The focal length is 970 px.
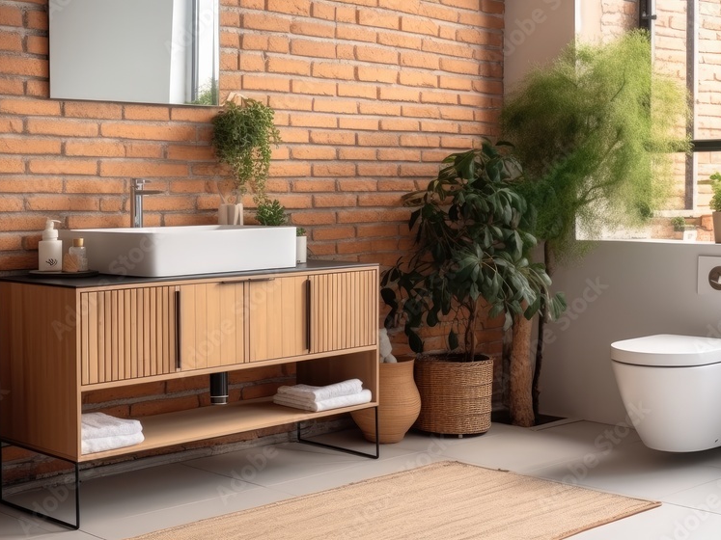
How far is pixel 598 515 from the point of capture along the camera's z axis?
130 inches

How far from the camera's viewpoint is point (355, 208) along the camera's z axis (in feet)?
14.6

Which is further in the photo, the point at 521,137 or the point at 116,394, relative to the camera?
the point at 521,137

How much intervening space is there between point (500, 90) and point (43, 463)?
9.72 ft

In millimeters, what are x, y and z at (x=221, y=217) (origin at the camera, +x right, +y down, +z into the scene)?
(-553, -209, 3847)

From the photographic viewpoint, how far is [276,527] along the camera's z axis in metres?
3.13

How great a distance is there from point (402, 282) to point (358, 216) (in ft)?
1.23

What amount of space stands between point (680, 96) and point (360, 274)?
67.7 inches

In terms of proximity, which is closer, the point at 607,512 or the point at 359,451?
the point at 607,512

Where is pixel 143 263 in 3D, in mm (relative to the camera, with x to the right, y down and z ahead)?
(-725, -21, 3216)

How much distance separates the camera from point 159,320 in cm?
322

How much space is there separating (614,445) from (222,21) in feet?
8.10

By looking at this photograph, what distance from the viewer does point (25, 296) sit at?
126 inches

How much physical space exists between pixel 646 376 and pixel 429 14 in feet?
6.68

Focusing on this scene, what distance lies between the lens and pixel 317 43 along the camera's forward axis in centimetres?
424

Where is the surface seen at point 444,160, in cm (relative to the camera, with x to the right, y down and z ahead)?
(39, -51, 456)

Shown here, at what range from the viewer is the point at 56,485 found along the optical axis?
3555 millimetres

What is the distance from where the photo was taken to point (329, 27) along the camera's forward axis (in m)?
4.28

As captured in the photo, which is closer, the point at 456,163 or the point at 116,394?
the point at 116,394

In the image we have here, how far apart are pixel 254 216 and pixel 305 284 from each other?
512 millimetres

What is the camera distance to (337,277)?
3804 mm
